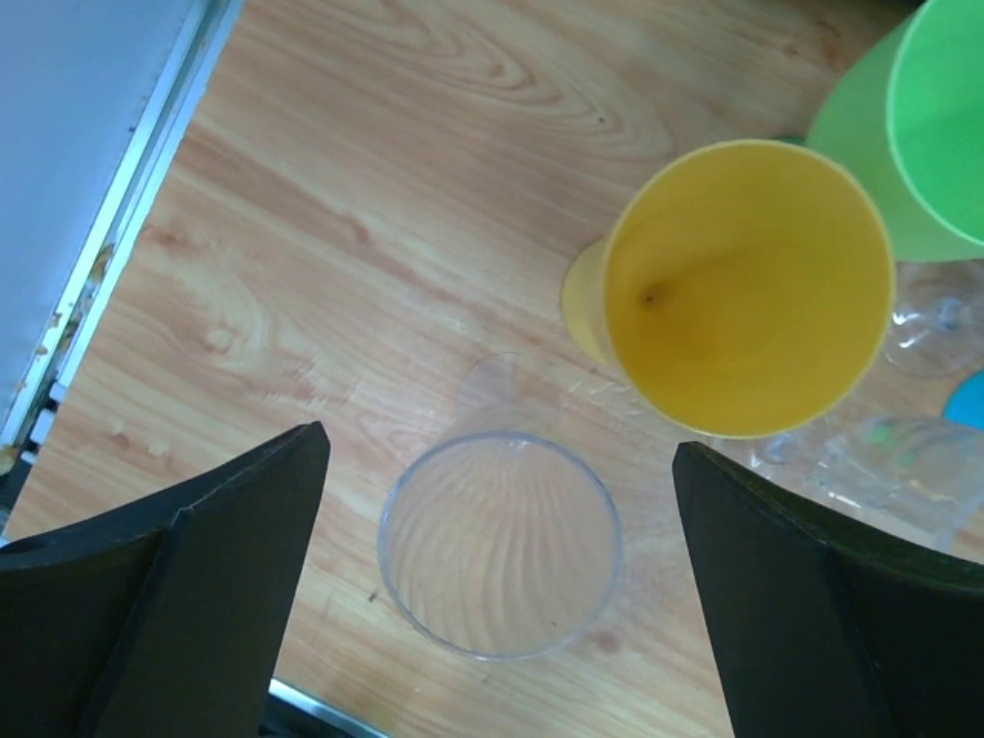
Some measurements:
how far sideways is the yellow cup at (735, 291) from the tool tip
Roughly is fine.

Right by 9 cm

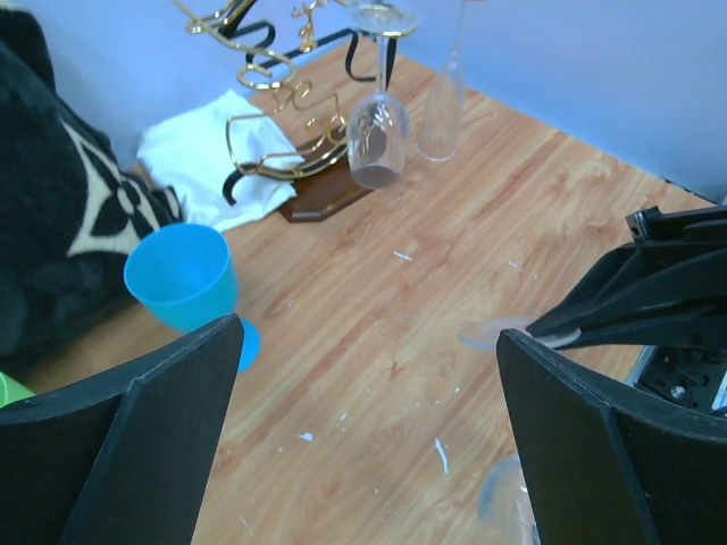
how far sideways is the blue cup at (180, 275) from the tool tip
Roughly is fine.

Left by 18 cm

